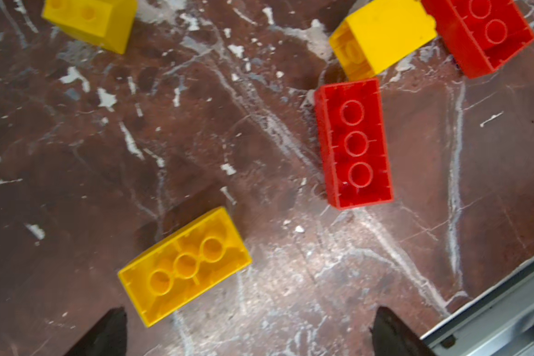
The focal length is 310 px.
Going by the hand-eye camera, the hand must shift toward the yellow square up.
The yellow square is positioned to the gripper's right.
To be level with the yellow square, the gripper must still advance 0.107 meters.
